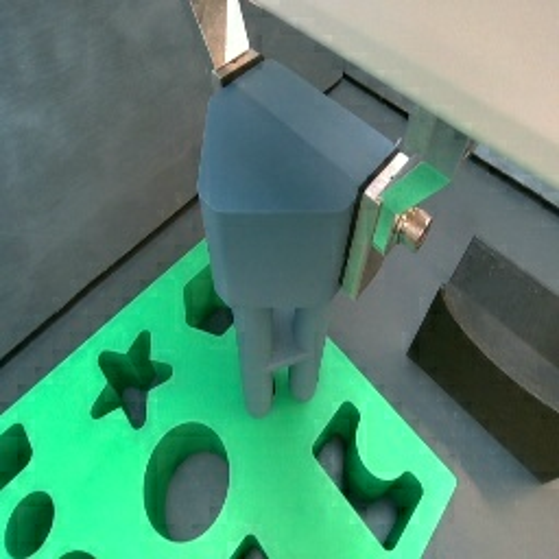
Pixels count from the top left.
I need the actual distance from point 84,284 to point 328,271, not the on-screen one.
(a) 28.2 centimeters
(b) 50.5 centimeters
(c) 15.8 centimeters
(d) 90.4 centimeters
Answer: (a)
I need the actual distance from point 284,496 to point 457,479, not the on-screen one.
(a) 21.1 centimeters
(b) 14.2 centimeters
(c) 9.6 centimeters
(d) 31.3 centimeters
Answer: (b)
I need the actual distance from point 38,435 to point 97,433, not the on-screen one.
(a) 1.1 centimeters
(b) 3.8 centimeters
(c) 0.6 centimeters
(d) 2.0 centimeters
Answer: (b)
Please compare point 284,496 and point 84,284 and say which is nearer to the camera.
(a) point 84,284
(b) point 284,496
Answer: (b)
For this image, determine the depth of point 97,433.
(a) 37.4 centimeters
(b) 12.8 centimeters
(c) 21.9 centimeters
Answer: (c)
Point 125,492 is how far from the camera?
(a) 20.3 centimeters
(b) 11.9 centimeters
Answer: (a)
